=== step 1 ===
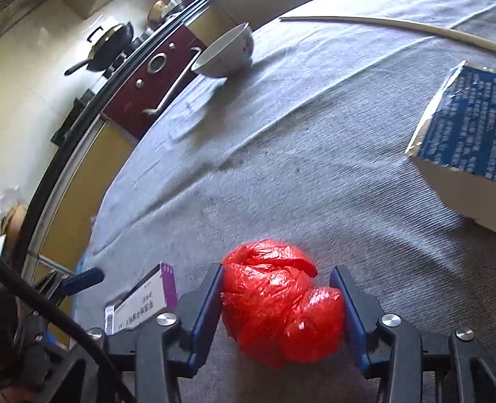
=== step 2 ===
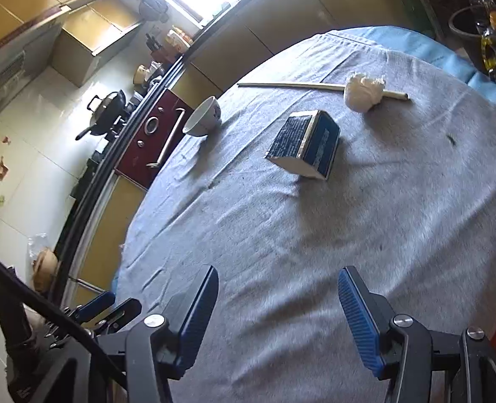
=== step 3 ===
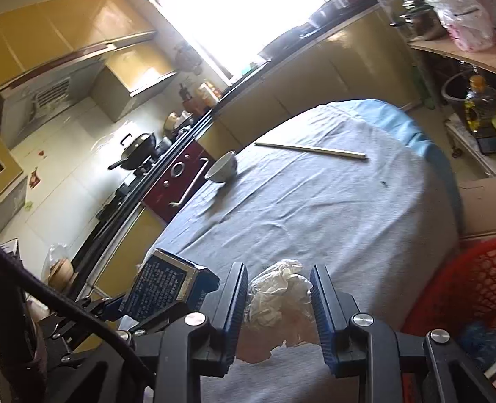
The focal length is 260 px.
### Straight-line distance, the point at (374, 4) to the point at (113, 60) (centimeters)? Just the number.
177.9

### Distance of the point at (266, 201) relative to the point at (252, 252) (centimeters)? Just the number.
13.1

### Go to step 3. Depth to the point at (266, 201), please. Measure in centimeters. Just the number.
51.6

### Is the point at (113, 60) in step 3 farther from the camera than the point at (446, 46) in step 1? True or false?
true

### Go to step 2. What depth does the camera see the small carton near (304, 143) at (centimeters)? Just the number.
27.1

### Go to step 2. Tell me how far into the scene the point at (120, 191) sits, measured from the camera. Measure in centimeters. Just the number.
87.0

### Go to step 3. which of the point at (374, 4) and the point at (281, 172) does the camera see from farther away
point at (374, 4)

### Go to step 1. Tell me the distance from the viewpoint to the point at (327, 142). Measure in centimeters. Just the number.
18.1

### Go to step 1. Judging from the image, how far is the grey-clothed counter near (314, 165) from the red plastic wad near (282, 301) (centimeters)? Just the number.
10.9

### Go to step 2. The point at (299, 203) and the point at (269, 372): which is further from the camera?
point at (299, 203)

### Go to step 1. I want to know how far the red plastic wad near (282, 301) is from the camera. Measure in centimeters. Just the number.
9.6

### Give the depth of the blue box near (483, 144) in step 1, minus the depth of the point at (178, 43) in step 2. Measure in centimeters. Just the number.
-166.3

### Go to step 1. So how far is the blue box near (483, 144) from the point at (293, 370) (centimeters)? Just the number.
13.8

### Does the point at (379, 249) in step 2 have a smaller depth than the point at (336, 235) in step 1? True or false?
false

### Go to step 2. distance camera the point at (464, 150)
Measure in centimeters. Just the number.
16.1

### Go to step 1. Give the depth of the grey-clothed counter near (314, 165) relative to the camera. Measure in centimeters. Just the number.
17.8

